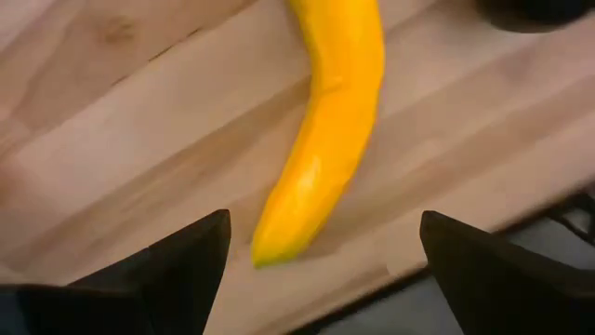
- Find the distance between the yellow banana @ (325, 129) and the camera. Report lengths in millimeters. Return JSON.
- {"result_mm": 140}
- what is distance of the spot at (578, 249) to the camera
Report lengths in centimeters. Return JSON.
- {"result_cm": 26.0}
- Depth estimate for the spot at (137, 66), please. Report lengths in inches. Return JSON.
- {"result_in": 5.6}
